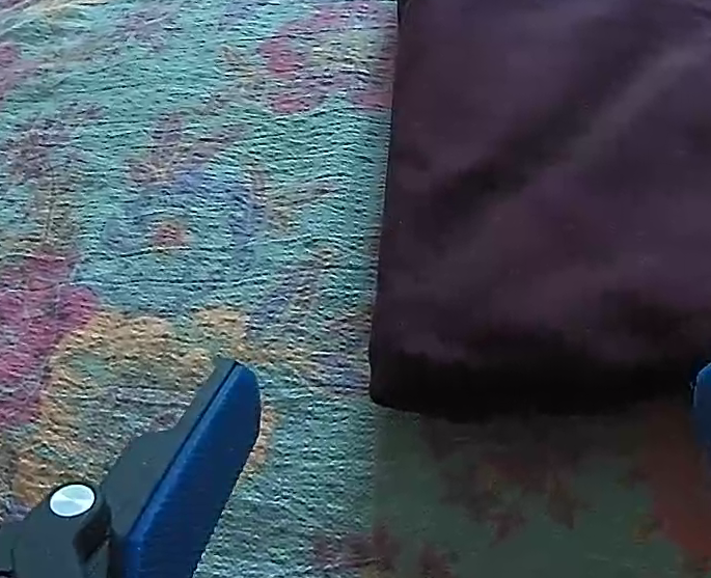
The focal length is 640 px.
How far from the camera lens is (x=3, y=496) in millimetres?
148

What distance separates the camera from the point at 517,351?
136 millimetres

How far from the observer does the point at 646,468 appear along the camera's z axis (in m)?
0.137

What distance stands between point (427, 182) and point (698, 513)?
0.362 feet

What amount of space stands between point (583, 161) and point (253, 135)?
110 millimetres

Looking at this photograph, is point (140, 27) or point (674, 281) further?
point (140, 27)

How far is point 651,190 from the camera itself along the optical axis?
15.6cm

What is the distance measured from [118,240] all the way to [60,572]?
14.0 centimetres

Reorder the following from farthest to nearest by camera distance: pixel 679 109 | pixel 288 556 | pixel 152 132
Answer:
pixel 152 132, pixel 679 109, pixel 288 556

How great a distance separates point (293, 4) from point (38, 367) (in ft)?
0.589

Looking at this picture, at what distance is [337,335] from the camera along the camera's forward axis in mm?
167

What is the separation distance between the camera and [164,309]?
0.176 meters

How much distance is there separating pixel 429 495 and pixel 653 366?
0.060m

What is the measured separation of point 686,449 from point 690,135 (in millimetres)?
93

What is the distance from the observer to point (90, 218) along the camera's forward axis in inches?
7.75

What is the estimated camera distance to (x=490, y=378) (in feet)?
0.448

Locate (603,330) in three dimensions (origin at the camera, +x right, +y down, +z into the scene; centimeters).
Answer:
(5.6, 1.0, 13.6)

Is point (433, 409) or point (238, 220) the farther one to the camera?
point (238, 220)

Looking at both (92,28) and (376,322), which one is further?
(92,28)

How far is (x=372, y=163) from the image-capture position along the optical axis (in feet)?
0.649

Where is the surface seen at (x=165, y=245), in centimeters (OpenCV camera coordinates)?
(-5.8, -1.2, 18.8)

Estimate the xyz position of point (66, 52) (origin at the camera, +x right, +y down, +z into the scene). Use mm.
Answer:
(-137, -101, 254)

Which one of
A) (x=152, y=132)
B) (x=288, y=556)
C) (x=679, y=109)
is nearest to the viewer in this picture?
(x=288, y=556)
